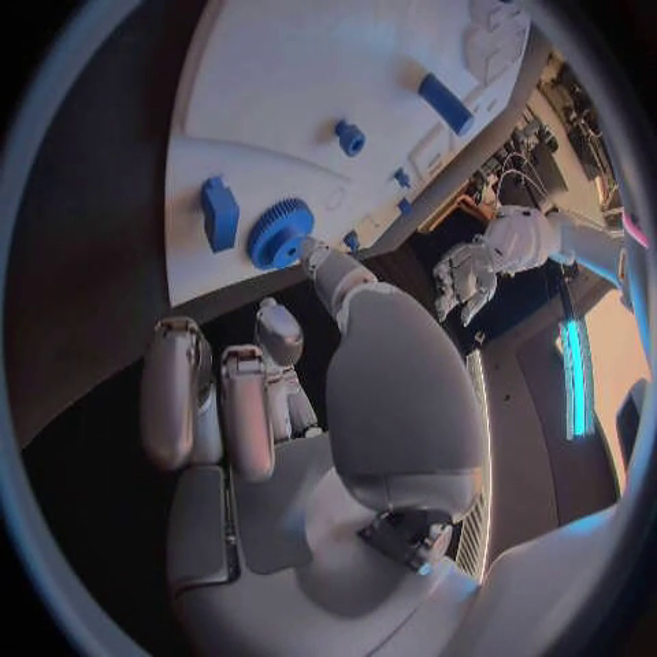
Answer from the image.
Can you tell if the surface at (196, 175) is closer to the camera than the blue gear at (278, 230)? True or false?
true
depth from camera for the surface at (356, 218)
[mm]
I'd estimate 232 mm.
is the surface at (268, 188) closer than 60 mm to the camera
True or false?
false
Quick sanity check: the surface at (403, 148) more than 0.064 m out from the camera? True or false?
true
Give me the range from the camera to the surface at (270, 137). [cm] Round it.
Around 7 cm.
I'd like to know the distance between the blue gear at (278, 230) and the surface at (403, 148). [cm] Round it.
Looks like 15 cm.
